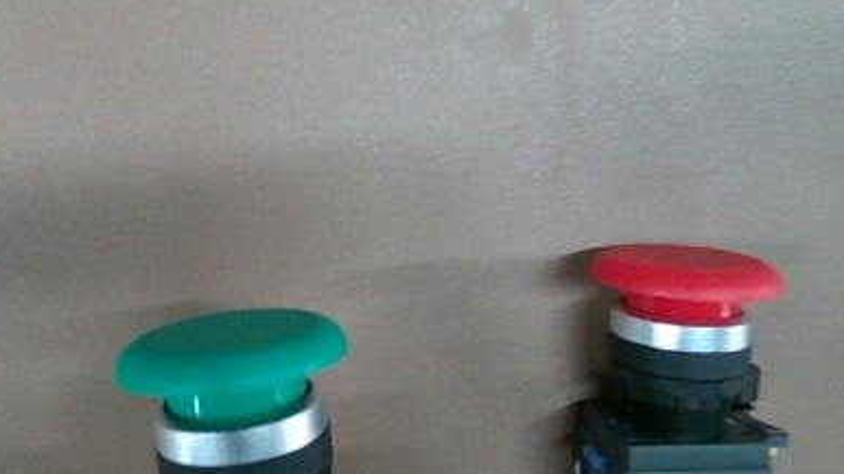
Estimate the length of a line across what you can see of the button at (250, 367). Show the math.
Real size ≈ 3.5 cm
Edge pixels: (119, 382), (341, 358)
Size in the image = √((341 - 119)² + (382 - 358)²) = 223 px
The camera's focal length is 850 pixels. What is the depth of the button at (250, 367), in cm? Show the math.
Distance from the camera = focal length · real size / size in the image = 850 · 3.5 / 223 = 13.3 cm
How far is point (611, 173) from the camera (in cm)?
19.8
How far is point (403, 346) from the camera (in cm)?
20.2
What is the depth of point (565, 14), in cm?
19.4
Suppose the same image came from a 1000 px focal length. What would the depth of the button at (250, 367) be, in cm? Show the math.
Distance from the camera = focal length · real size / size in the image = 1000 · 3.5 / 223 = 15.7 cm
